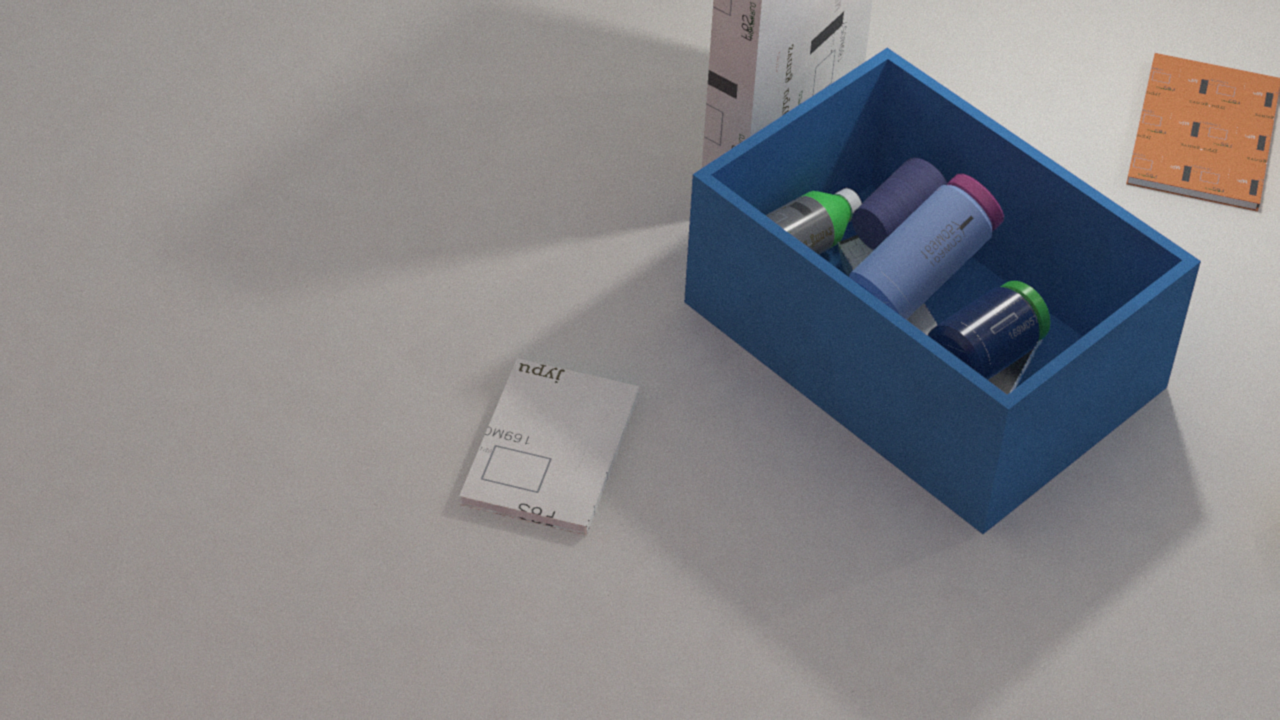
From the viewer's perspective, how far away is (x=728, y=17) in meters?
2.522

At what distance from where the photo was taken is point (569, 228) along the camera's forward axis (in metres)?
2.656

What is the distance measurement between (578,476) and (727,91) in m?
0.415

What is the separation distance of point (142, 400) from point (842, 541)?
25.63 inches

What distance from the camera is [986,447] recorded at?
92.31 inches

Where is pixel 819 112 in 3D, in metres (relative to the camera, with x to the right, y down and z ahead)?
(0.168, -0.231, 2.547)

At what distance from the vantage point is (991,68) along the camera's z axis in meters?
2.833

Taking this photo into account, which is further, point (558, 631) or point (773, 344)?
point (773, 344)

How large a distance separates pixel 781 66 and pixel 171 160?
0.615 metres

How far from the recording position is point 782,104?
263.4 centimetres

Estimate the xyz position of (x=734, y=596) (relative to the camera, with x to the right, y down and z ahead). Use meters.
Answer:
(0.082, 0.205, 2.363)

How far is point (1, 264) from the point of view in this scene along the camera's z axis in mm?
2599

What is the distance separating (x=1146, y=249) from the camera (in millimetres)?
2445

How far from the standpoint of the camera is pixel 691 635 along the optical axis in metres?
2.334

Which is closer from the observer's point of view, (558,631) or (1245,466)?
(558,631)

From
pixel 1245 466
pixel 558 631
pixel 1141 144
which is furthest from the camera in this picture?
pixel 1141 144

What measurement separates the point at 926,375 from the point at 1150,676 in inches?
12.57
